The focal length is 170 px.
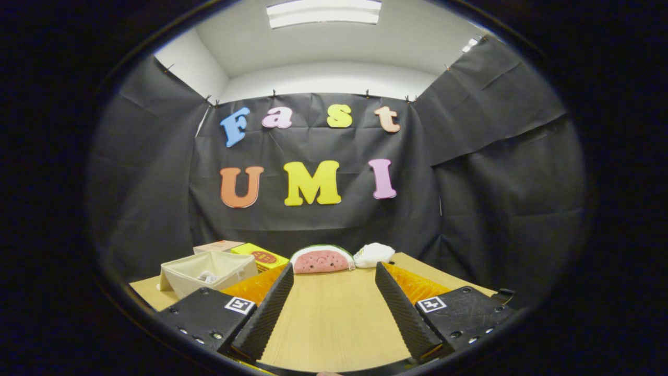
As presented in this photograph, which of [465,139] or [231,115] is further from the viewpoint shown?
[231,115]

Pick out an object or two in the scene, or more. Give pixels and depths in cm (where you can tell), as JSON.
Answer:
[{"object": "table", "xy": [334, 324]}, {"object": "watermelon-slice toy", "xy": [321, 260], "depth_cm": 66.6}, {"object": "box", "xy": [209, 274]}]

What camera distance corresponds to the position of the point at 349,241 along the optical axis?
1028 mm

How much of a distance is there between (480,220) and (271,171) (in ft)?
4.49

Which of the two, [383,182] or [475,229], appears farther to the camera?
[383,182]

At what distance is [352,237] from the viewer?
1.03m

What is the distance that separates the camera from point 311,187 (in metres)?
1.08

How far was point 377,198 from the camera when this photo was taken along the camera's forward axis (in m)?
1.09

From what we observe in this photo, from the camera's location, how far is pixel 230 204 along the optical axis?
973mm

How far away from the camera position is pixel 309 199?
1.06 metres

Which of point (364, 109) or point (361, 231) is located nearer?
point (361, 231)

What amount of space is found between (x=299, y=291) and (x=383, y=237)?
0.73m

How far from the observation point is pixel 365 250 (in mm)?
732

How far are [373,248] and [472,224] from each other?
0.64 meters

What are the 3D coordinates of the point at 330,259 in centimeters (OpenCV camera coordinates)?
(-3.6, 34.4, 67.6)

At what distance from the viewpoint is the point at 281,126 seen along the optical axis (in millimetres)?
1140

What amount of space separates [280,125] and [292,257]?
3.468 feet

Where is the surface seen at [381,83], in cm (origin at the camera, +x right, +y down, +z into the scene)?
(43.5, -126.9, 134.7)
